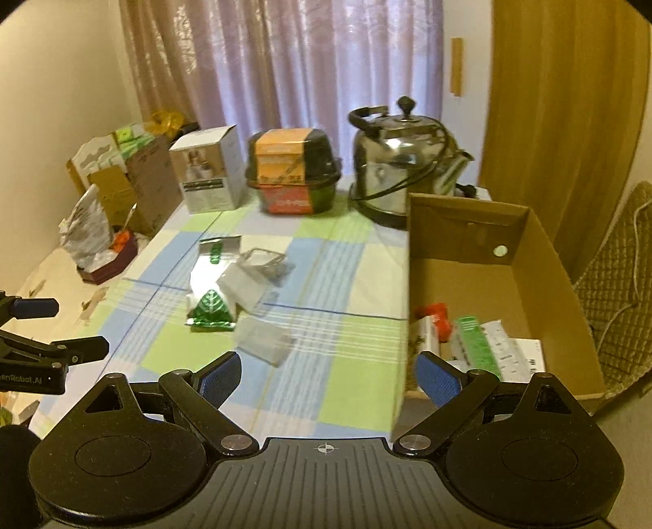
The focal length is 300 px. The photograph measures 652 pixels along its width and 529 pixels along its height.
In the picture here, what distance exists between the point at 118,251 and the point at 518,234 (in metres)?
1.299

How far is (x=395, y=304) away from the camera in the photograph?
0.462 meters

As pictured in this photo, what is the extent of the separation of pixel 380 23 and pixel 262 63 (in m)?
0.620

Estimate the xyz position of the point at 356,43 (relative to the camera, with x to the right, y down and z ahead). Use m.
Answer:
(0.145, -1.152, 1.128)

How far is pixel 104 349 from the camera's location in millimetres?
185

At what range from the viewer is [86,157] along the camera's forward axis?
1.086 m

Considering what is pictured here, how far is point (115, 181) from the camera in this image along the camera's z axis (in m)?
1.032

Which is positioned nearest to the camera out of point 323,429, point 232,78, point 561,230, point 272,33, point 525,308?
point 323,429

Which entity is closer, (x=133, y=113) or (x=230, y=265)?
(x=230, y=265)

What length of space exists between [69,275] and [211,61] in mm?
1325

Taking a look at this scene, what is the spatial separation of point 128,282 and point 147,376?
260 mm

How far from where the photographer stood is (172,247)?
2.031ft

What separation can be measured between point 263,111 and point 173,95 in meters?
0.660

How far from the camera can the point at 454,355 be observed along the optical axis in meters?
0.364

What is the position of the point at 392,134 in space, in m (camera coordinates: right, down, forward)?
(0.107, -0.242, 0.448)

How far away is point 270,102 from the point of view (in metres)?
1.380

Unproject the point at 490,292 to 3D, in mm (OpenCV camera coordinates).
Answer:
(275, 17, 458)

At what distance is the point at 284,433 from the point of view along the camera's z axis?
12.94 inches

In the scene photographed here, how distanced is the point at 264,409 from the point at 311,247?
0.325 meters

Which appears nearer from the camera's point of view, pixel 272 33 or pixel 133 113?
pixel 272 33

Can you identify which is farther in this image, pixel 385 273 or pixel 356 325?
pixel 385 273

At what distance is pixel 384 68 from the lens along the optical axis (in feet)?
3.899

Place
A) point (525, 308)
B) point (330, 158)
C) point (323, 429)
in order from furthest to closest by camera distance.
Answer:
1. point (330, 158)
2. point (525, 308)
3. point (323, 429)
